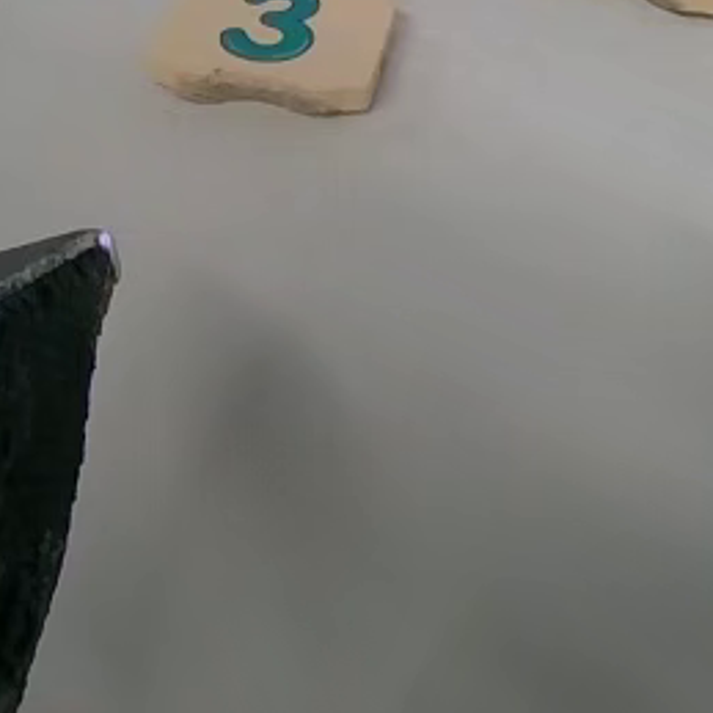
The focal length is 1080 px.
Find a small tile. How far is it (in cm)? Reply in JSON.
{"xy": [293, 45], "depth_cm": 16.9}
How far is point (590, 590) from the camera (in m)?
0.109
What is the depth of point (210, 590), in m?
0.108
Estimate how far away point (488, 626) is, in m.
0.107
